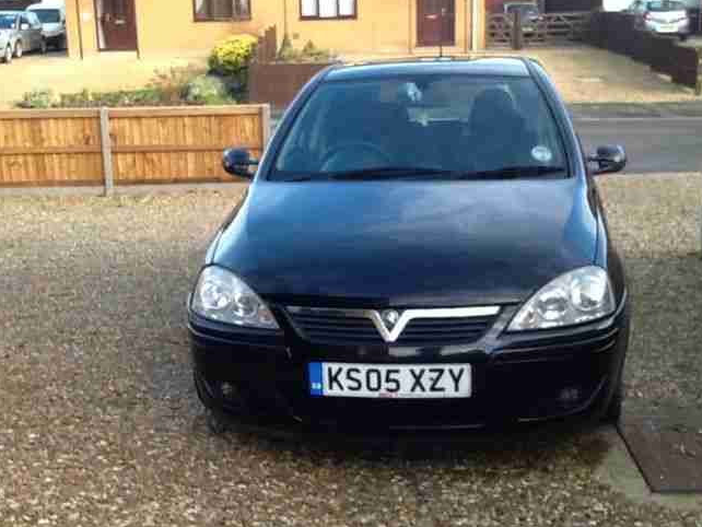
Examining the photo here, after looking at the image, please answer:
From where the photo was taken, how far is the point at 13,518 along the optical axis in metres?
3.86

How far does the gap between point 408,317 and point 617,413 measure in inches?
52.5

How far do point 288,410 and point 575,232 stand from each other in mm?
1428

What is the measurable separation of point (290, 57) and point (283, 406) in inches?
989

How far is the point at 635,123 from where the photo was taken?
19.2m

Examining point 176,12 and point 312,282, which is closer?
point 312,282

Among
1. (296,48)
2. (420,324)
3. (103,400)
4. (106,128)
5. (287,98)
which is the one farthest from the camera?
(296,48)

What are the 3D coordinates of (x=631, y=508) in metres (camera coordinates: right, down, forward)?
(1.07, 0.94, 3.83)

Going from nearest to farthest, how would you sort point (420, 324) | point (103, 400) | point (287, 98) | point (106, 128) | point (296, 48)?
1. point (420, 324)
2. point (103, 400)
3. point (106, 128)
4. point (287, 98)
5. point (296, 48)

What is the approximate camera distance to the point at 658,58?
26.8 meters

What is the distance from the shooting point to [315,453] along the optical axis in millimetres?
4392

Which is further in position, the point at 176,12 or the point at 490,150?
the point at 176,12

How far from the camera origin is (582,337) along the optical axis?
389cm

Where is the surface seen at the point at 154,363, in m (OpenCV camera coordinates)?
(-1.11, 0.56, 5.69)

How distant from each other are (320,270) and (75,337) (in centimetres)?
277

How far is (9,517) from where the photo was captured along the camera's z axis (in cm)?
388

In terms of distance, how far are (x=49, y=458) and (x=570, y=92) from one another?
71.1ft

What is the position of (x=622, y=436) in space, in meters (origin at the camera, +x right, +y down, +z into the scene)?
(1.22, 0.78, 4.50)

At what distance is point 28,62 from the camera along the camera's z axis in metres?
33.1

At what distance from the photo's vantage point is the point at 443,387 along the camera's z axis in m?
3.84

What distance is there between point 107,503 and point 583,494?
1.87 m

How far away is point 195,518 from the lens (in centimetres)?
382
